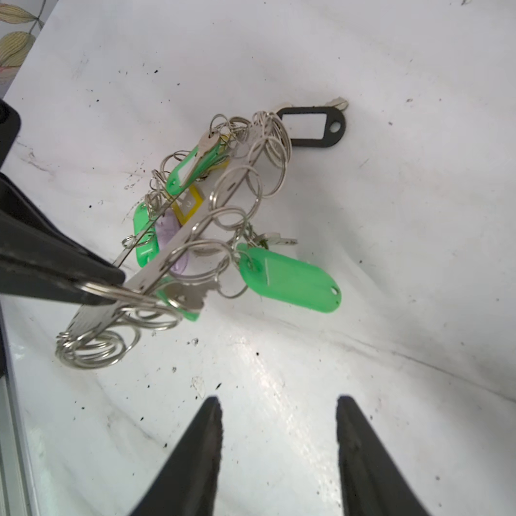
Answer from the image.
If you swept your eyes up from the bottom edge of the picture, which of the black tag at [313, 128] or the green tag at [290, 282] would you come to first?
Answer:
the green tag
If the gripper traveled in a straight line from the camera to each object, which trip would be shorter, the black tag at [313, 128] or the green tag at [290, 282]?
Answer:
the green tag
